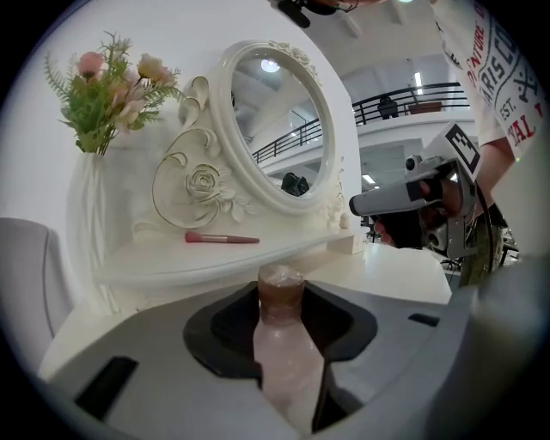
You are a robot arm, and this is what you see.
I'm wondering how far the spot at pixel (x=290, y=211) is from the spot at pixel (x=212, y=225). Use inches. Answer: That's roughly 7.9 inches.
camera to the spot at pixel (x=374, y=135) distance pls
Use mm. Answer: Somewhere near 2059 millimetres.
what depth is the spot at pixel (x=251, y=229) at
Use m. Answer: 0.286 metres.
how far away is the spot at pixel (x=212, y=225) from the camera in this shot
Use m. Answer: It's about 0.227 metres away.
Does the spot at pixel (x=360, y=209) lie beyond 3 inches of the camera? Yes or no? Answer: Yes
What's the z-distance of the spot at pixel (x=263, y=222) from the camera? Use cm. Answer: 30.5 centimetres from the camera.
